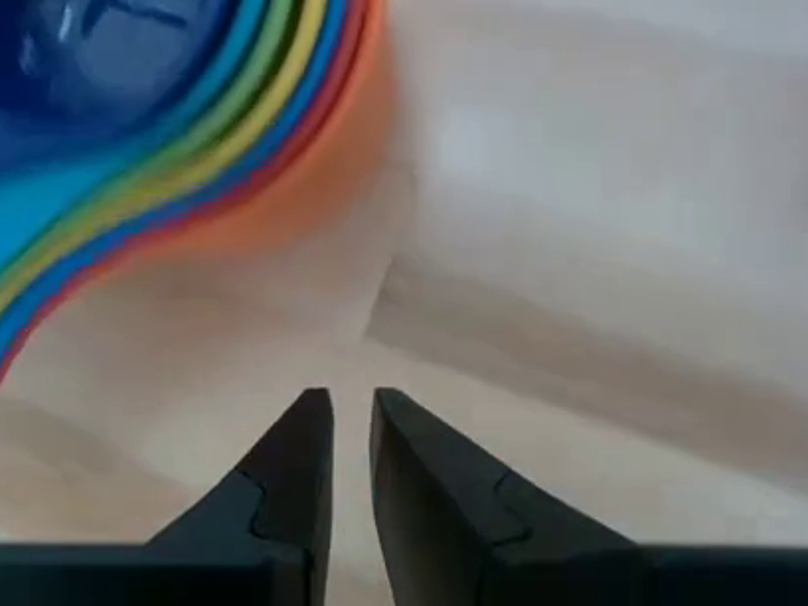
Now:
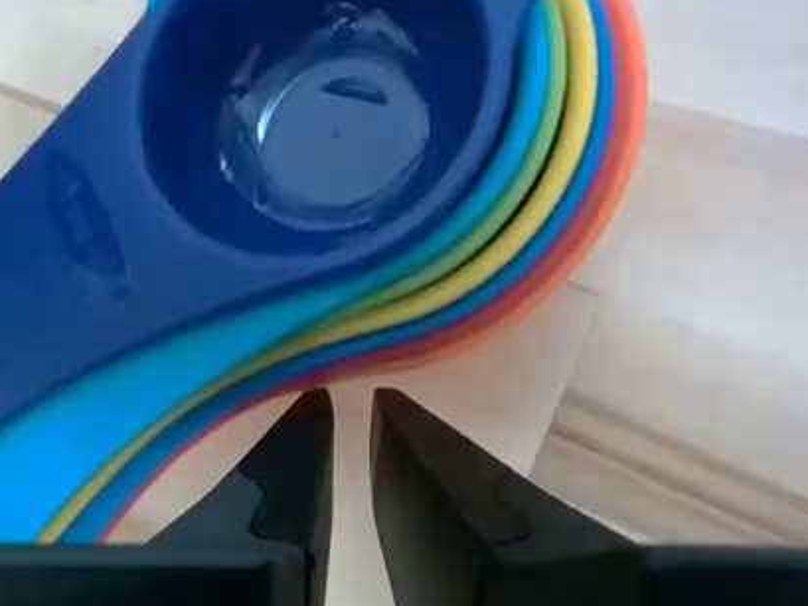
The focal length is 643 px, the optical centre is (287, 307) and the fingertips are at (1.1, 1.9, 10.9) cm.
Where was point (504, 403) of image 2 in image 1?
[336, 278]
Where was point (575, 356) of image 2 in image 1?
[399, 231]
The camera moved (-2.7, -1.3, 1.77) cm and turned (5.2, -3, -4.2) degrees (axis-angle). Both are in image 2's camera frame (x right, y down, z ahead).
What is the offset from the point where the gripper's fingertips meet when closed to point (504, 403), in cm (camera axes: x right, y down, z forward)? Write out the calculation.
Same point in image 1: (336, 278)
Lens distortion: small
Without the rotation = (336, 278) rotated by (-5.2, 3, 4.2) degrees = (370, 341)
Disparity in x = 370 - 504 = -134 px
Pixels from centre = 370 - 287 = 83 px
Depth = (focal length * move right - pixels from centre * move ahead) / disparity = (643 * (-2.7) - 83 * 1.77) / (-134) = (-1736.1 - 146.91) / (-134) = -1883.01 / (-134) = 14.1 cm
Right of the camera = (x - centre x) * depth / focal length = (504 - 287) * 14.1 / 643 = 4.8 cm
Down from the camera = (y - centre y) * depth / focal length = (403 - 307) * 14.1 / 643 = 2.1 cm
From the fingertips = (right, down, depth) - fingertips = (4.8, 2.1, 14.1) - (1.1, 1.9, 10.9) = (3.7, 0.2, 3.2) cm
Between the fingers? no
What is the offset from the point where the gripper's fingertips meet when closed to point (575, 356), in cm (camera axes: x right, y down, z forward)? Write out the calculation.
Same point in image 1: (399, 231)
Lens distortion: small
Without the rotation = (399, 231) rotated by (-5.2, 3, 4.2) degrees = (436, 299)
Disparity in x = 436 - 575 = -139 px
Pixels from centre = 436 - 287 = 149 px
Depth = (focal length * move right - pixels from centre * move ahead) / disparity = (643 * (-2.7) - 149 * 1.77) / (-139) = (-1736.1 - 263.73) / (-139) = -1999.83 / (-139) = 14.4 cm
Right of the camera = (x - centre x) * depth / focal length = (575 - 287) * 14.4 / 643 = 6.4 cm
Down from the camera = (y - centre y) * depth / focal length = (356 - 307) * 14.4 / 643 = 1.1 cm
From the fingertips = (right, down, depth) - fingertips = (6.4, 1.1, 14.4) - (1.1, 1.9, 10.9) = (5.3, -0.8, 3.5) cm
Between the fingers? no
